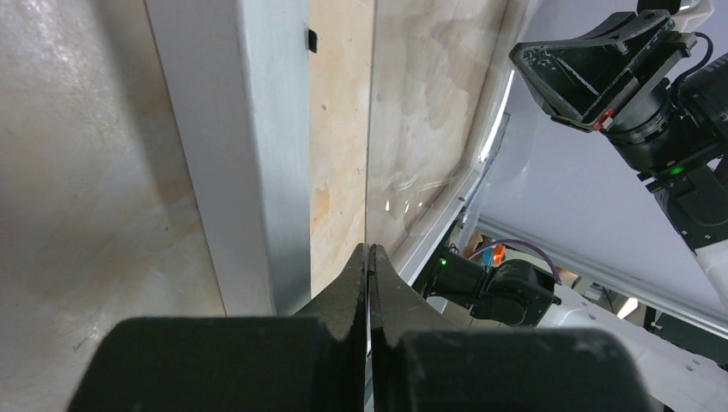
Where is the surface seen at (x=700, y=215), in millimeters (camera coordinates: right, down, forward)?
(300, 8, 333)

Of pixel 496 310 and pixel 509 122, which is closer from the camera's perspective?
pixel 496 310

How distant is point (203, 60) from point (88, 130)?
2.6cm

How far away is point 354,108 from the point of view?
0.160 metres

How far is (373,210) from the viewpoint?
23.8 centimetres

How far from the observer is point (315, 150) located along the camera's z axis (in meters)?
0.146

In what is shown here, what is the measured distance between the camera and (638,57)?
29.6cm

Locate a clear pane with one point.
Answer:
(375, 129)

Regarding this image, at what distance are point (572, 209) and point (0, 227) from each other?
2.642 ft

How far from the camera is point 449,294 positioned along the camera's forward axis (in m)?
0.485

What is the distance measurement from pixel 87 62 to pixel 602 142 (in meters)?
0.701

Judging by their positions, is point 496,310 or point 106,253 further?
point 496,310

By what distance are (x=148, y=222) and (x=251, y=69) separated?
0.050 metres

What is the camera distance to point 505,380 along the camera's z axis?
30mm

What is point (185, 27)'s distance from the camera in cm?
6.9

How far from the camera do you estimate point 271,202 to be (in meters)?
0.087

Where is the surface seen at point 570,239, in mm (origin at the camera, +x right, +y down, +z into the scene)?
(421, 69, 775)

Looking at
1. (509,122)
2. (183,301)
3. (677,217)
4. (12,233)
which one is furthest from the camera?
(509,122)
